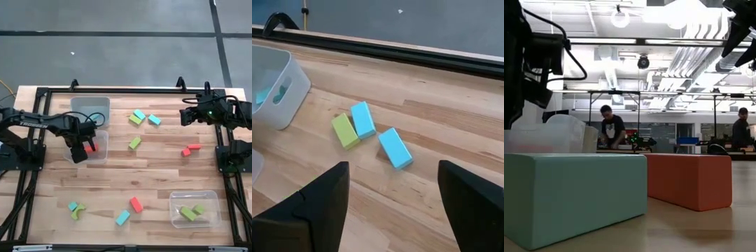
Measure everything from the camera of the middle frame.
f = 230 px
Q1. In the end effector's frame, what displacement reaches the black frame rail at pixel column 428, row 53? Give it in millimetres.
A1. right: 84 mm, up: 38 mm and forward: 337 mm

